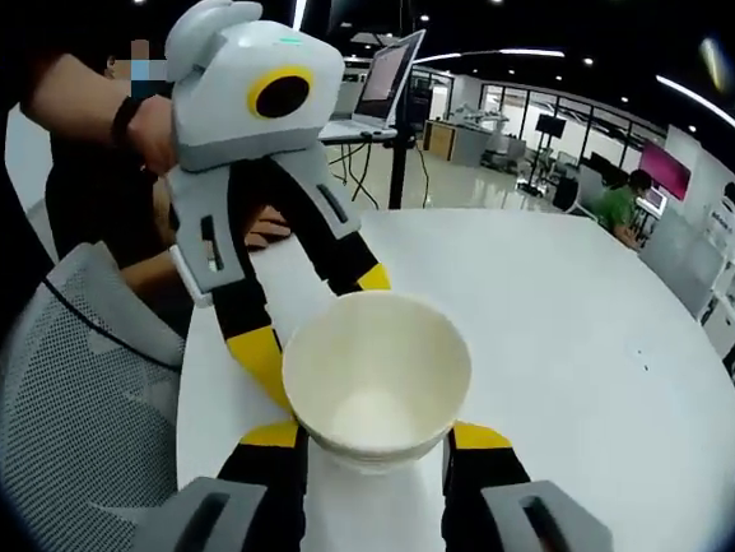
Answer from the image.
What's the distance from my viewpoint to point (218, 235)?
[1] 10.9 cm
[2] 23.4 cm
[1] 10.9 cm
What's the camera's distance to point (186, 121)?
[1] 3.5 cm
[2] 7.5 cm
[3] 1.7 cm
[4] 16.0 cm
[2] 7.5 cm
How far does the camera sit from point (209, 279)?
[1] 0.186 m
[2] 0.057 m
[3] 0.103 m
[3] 0.103 m
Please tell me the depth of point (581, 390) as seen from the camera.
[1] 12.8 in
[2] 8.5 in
[2] 8.5 in
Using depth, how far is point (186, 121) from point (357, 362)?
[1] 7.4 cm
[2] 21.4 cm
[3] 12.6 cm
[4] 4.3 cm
[3] 12.6 cm
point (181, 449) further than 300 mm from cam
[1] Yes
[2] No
[2] No
